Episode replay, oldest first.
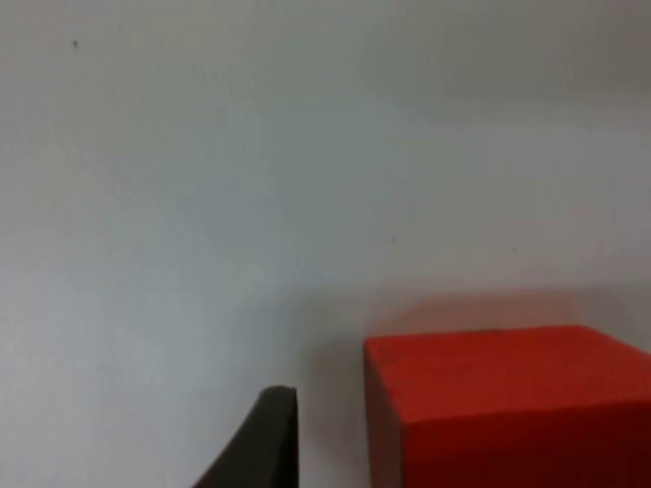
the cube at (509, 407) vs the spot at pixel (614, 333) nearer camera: the cube at (509, 407)
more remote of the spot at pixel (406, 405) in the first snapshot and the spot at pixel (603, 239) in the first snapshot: the spot at pixel (603, 239) in the first snapshot
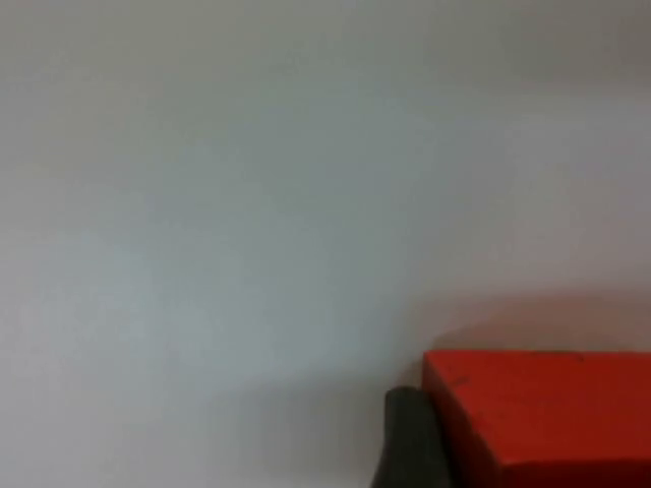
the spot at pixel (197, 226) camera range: 13 cm
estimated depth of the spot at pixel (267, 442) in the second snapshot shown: 14 cm
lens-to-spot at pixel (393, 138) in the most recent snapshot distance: 13 cm
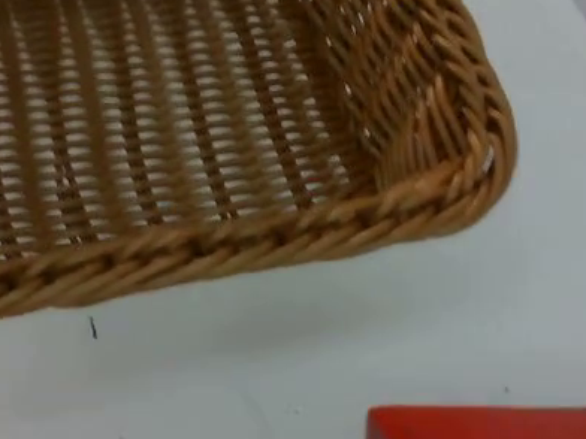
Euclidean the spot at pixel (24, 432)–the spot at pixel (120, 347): 7 cm
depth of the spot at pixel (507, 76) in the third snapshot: 70 cm
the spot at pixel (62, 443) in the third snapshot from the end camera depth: 14 cm
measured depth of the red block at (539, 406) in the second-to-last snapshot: 10 cm
